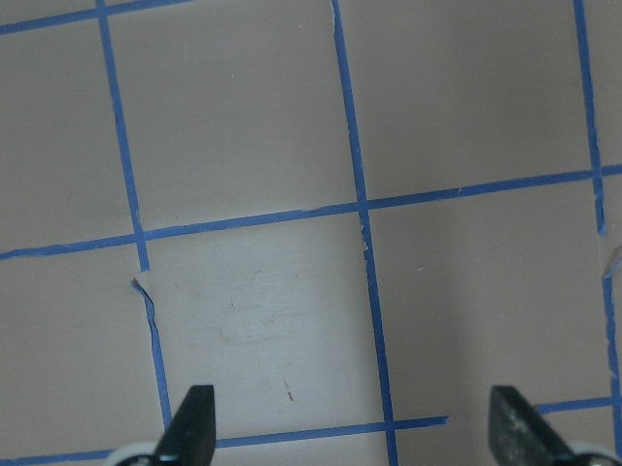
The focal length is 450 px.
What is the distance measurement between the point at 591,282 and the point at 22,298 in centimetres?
62.4

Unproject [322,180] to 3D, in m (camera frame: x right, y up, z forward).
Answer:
(0.007, 0.056, 0.483)

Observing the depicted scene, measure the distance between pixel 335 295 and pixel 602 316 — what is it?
285 millimetres

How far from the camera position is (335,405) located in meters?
0.496

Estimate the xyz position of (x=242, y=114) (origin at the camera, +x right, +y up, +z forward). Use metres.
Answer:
(-0.078, 0.127, 0.483)

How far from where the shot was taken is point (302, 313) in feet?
1.614

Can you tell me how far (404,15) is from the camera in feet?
1.541

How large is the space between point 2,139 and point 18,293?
17.3cm

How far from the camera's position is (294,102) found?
0.480 m

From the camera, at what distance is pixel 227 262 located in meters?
0.492

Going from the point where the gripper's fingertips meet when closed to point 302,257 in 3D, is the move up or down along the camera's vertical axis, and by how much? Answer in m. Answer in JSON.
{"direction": "up", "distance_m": 0.031}

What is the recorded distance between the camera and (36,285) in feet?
1.649

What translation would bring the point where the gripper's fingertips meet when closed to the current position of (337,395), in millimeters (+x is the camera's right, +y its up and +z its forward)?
(13, -122, 335)

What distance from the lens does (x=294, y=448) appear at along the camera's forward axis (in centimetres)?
50.1

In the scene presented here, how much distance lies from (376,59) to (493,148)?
15.4 centimetres

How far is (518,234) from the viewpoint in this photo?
478 millimetres

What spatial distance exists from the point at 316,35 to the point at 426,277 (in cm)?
28.3

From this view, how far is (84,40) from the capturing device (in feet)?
1.592

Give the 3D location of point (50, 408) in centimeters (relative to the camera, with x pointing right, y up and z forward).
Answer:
(-30.2, -20.1, 51.0)

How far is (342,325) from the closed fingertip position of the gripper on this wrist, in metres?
0.334

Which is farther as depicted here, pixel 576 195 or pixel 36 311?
pixel 36 311

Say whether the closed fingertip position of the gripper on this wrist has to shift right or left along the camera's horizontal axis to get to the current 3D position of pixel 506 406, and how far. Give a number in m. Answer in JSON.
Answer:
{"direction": "right", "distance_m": 0.045}

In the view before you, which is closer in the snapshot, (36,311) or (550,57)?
(550,57)

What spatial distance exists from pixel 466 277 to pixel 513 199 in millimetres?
96
